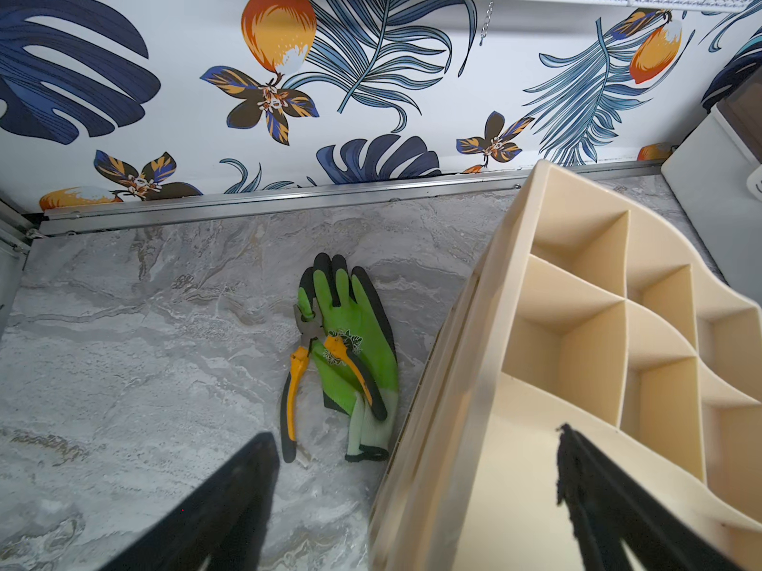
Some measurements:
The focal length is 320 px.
Question: how much further forward from the jaw tips to the organizer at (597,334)
(Unit: m)
Answer: 0.06 m.

Question: Align with the organizer: left or right?
Answer: Right.

Question: Determine whether the green glove is within 0.1 m of the end-effector fingertips. Yes or no?
Answer: No.

